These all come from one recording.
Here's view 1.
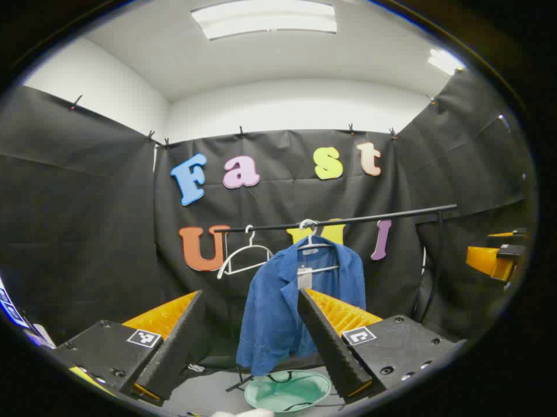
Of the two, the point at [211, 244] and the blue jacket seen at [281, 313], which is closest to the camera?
The blue jacket seen at [281, 313]

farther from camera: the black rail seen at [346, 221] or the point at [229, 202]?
The point at [229, 202]

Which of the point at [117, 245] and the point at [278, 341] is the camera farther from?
The point at [117, 245]

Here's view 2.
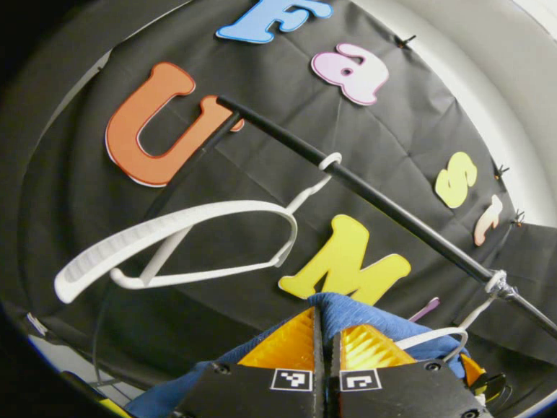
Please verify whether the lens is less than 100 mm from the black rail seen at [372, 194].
No

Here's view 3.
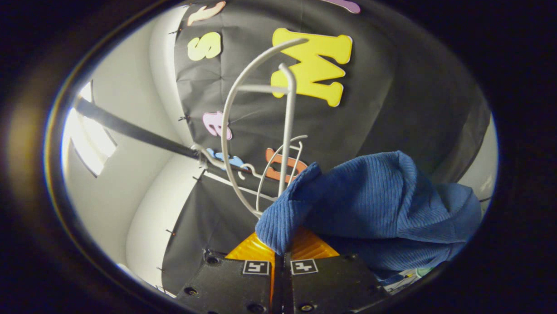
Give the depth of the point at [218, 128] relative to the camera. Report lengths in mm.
Roughly 880 mm

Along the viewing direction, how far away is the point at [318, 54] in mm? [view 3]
Roughly 390 mm

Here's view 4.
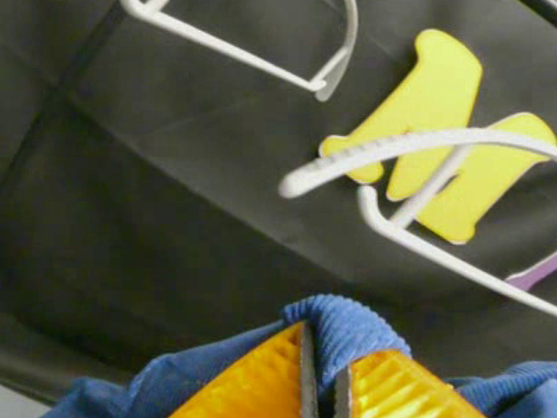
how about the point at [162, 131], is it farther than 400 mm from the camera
Yes

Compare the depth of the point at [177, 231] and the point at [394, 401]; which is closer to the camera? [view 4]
The point at [394, 401]

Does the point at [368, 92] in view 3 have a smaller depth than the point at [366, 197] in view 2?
No

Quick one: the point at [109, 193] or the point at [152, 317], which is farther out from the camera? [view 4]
The point at [152, 317]

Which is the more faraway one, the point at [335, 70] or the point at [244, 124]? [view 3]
The point at [244, 124]

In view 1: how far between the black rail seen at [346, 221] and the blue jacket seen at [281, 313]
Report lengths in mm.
Roughly 368 mm

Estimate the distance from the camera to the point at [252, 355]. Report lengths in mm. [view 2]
Roughly 82 mm

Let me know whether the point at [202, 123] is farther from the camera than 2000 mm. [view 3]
No

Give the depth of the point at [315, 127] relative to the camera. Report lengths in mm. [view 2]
Roughly 515 mm

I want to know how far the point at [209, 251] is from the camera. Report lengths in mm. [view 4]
Roughly 708 mm

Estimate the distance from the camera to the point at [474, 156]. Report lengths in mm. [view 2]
Roughly 627 mm

